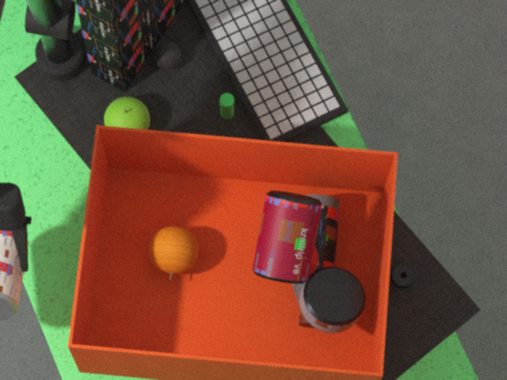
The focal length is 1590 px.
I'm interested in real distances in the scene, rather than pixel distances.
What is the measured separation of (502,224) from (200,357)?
1301 millimetres

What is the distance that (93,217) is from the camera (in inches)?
83.69

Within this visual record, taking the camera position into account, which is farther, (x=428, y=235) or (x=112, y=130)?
(x=428, y=235)

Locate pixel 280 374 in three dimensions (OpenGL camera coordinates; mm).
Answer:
(35, -240, -2059)

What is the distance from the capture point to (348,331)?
2.19 metres

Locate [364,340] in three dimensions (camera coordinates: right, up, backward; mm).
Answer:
(153, -207, -2191)

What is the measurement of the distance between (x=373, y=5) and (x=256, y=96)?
109.0 centimetres

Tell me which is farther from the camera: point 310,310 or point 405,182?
point 405,182

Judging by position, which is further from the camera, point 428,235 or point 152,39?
point 428,235

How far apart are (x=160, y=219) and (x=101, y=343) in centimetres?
19.4

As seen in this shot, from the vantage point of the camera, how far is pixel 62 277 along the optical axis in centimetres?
221.4

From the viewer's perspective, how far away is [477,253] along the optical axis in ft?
10.35

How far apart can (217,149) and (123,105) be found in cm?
17.3

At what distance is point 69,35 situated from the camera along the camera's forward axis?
216.7cm

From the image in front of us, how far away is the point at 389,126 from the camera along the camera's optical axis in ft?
10.61

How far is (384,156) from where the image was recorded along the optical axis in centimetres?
210.4

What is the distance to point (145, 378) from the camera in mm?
2173

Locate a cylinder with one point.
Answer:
[226, 105]
